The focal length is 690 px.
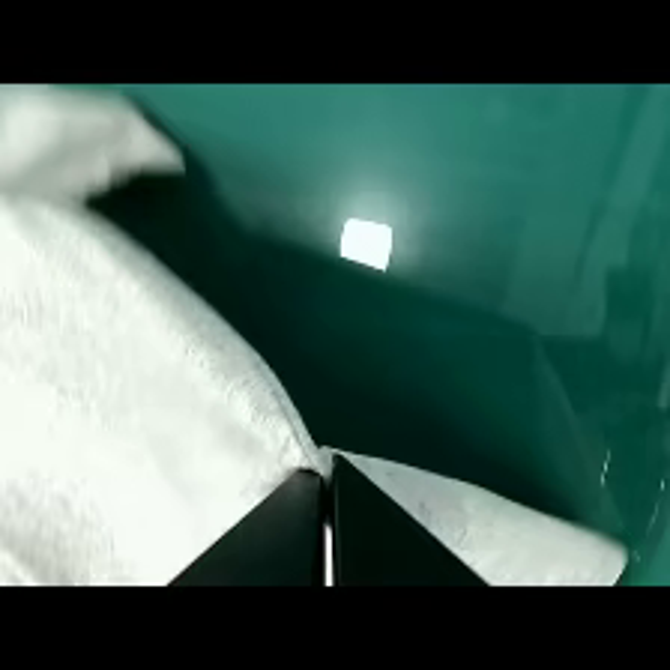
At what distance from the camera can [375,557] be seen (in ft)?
0.364

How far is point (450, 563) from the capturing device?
10.7cm

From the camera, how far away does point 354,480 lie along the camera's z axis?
0.484 feet

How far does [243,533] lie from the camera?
0.398ft

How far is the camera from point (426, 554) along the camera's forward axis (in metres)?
0.112

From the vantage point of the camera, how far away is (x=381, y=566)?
108 millimetres

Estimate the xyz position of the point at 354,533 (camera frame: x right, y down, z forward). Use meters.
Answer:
(0.011, 0.029, 0.121)

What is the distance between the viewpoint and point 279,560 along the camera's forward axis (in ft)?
0.368

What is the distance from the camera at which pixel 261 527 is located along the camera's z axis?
12.3 centimetres

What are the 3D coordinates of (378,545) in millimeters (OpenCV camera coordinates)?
(15, 29, 115)

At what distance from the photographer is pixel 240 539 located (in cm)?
11.9

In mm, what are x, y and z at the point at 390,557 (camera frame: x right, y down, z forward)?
(16, 30, 110)
